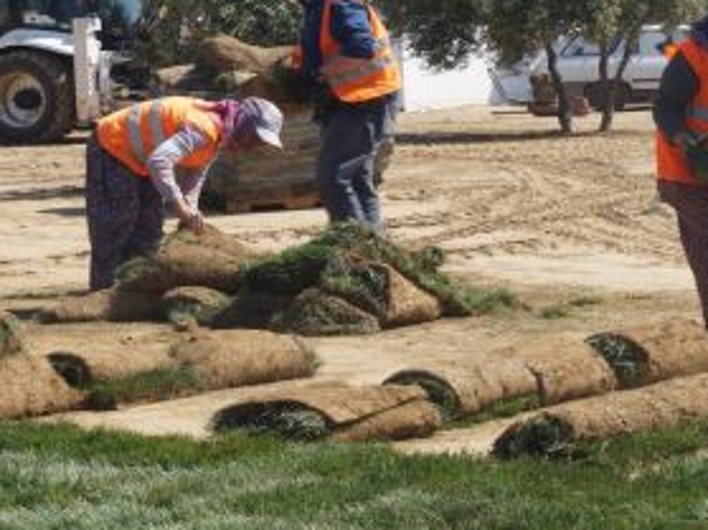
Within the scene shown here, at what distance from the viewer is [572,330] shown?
1194cm

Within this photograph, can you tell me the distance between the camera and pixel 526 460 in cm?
789

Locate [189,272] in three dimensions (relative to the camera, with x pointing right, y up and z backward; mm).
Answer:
(-774, -36, -12601)

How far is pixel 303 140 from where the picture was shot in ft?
66.0

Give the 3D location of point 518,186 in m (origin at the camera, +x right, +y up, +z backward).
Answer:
(1.39, 0.67, -22.81)

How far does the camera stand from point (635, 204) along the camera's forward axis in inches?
803

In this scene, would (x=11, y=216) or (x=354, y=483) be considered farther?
(x=11, y=216)

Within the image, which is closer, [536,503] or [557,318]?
[536,503]

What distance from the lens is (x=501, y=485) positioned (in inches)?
288

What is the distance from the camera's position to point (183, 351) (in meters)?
10.3

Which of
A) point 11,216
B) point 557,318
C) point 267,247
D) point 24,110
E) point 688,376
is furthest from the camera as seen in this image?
point 24,110

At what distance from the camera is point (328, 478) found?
7502 mm

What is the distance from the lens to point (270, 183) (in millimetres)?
20061

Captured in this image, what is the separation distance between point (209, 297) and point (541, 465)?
4.87 metres

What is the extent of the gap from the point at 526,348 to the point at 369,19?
4.27 m

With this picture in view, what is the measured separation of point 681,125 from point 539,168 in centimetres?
1454

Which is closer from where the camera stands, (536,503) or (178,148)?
(536,503)

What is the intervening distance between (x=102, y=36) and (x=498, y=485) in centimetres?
2366

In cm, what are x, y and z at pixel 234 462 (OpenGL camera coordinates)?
(-35, -58, -785)

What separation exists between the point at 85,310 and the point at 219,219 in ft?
22.9

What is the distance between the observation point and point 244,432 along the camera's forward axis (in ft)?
28.1

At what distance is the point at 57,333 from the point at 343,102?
2.31 m

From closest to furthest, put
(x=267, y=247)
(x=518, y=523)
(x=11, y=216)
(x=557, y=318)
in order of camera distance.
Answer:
(x=518, y=523) < (x=557, y=318) < (x=267, y=247) < (x=11, y=216)
